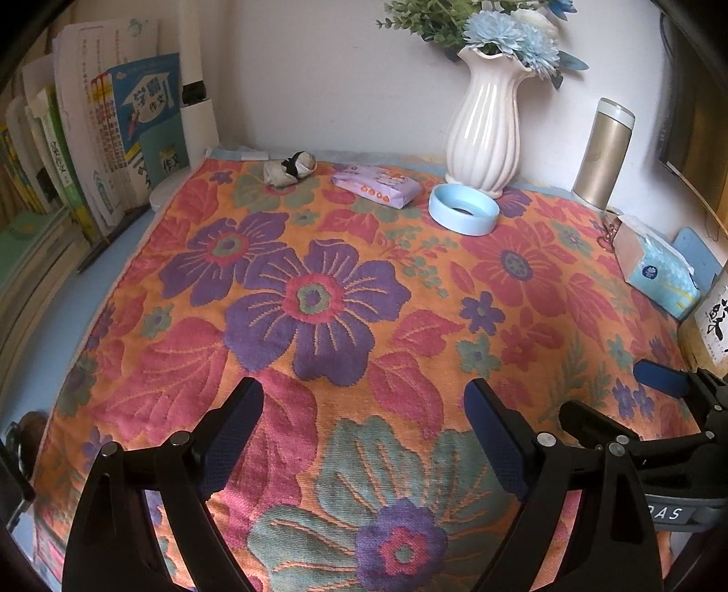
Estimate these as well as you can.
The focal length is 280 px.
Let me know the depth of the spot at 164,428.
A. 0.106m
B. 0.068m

A

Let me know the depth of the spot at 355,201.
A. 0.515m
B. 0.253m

B

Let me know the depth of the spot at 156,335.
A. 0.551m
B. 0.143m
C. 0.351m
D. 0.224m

B

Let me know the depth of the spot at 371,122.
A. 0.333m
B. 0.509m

A

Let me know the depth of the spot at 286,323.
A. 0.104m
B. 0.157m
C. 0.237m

B

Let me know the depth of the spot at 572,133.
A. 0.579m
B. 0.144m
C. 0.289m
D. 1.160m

C

